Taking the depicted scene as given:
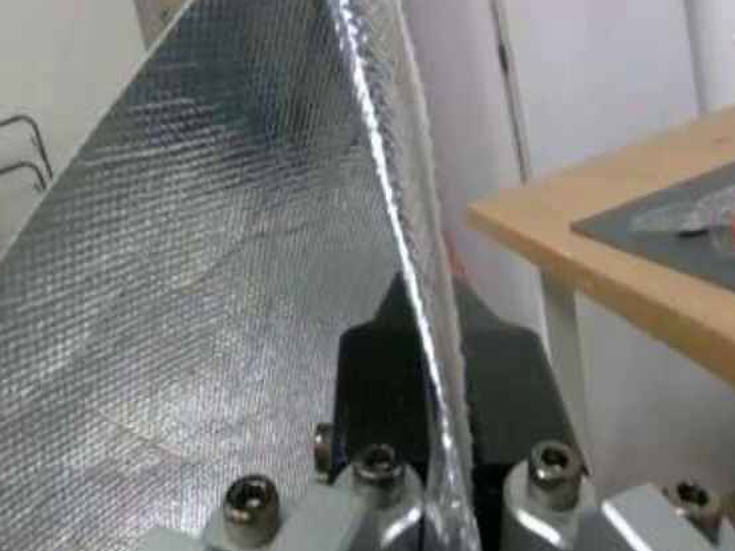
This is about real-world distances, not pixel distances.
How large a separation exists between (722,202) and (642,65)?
0.918 meters

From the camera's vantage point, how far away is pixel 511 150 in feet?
4.584

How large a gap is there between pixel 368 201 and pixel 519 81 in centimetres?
124.1

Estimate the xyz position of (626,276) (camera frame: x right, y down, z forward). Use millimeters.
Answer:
(191, 1, 471)

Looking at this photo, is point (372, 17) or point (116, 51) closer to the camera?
point (372, 17)

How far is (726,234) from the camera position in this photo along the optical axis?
408mm

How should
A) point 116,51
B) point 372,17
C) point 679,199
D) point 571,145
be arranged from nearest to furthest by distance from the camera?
point 372,17 → point 679,199 → point 571,145 → point 116,51

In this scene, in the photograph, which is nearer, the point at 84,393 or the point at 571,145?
the point at 84,393

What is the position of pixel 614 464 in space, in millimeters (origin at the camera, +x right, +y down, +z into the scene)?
(572, 327, 1471)

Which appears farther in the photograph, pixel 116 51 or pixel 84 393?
pixel 116 51

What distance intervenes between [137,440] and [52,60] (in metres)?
3.457

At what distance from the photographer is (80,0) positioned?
3.180m

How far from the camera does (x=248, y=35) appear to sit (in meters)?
0.158

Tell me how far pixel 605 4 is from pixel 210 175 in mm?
1343

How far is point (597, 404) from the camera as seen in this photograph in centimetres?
145.1

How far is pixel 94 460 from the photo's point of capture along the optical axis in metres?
0.171

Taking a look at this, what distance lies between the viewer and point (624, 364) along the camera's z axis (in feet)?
4.736

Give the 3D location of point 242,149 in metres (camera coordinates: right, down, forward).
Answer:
(-0.033, -0.025, 0.170)

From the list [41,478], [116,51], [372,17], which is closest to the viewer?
[372,17]

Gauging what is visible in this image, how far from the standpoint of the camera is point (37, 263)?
0.161m

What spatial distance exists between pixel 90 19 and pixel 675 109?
280.2 cm

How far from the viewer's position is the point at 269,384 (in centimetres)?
18.3

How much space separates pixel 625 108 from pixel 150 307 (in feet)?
4.492
